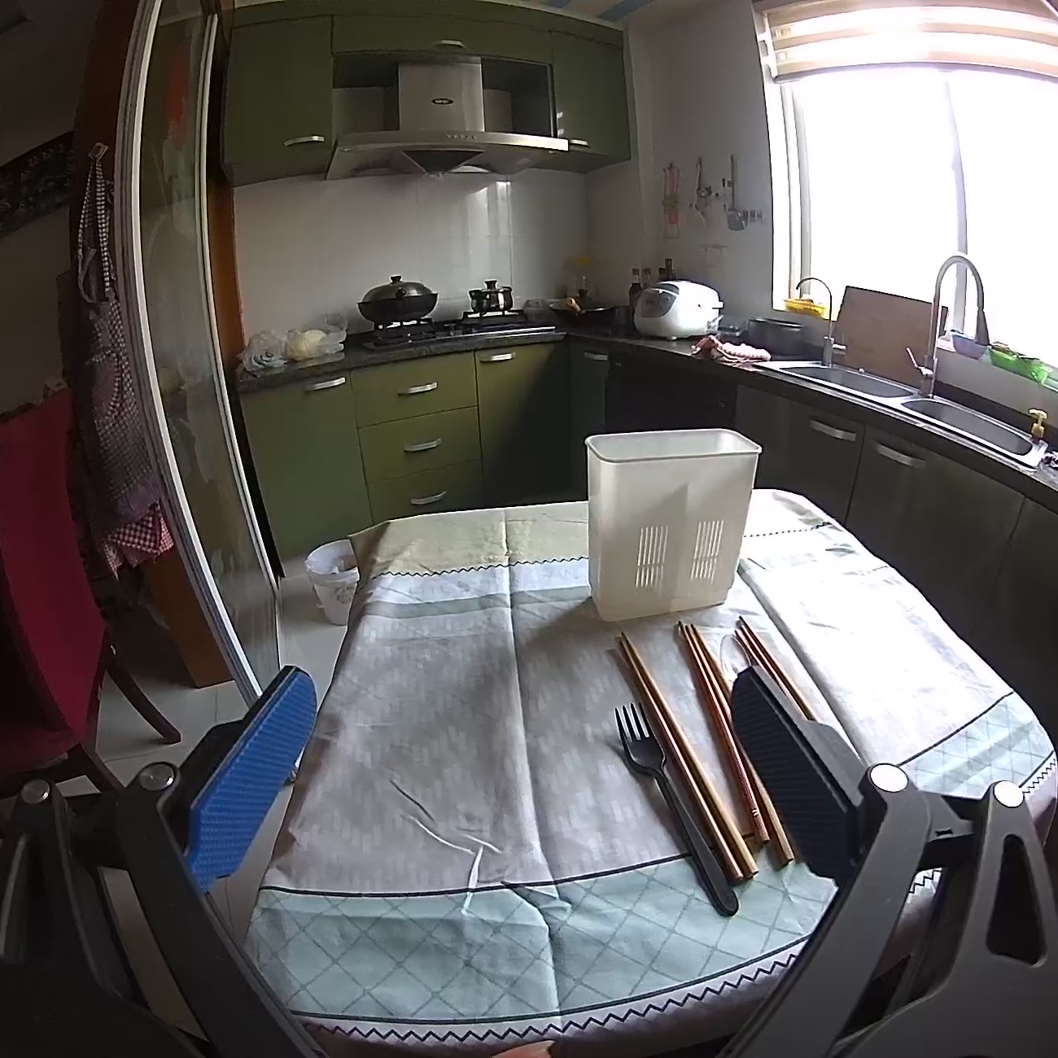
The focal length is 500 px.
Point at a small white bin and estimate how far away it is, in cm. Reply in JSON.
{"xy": [668, 494], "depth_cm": 38.9}
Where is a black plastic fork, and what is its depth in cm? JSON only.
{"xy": [645, 754], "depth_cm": 31.4}
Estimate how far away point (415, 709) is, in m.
0.366
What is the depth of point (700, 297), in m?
1.590
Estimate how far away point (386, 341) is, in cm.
183.0
